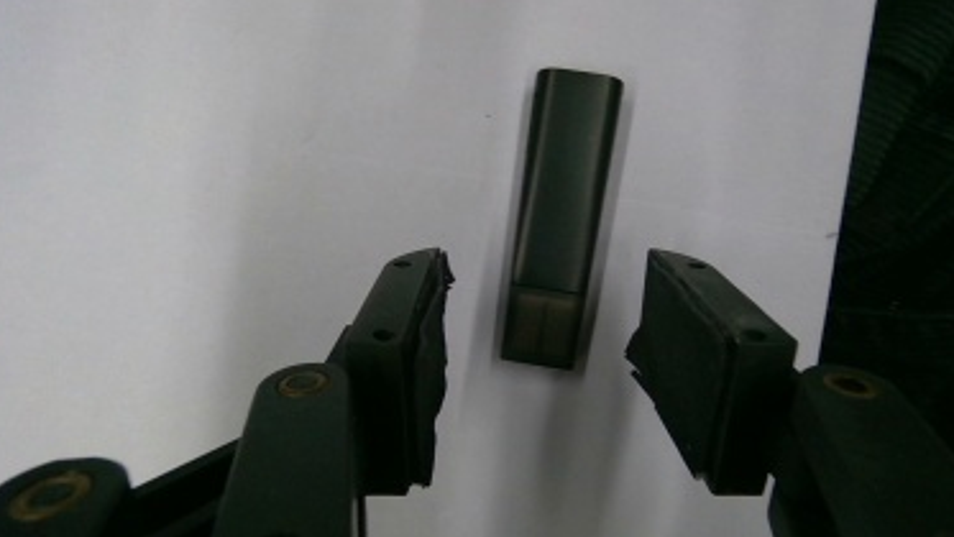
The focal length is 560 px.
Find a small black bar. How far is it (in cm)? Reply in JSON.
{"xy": [558, 218], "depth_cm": 11.5}
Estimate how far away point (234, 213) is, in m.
0.13
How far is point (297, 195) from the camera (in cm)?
12.6
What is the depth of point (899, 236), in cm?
18.5
